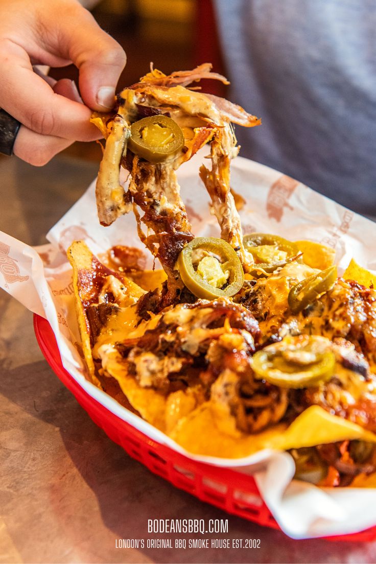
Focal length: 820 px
Q1. The jalapeño slice located at (295, 362) — how long is it, in millimeters?
A1. Physically, the jalapeño slice located at (295, 362) is about 28 mm in length.

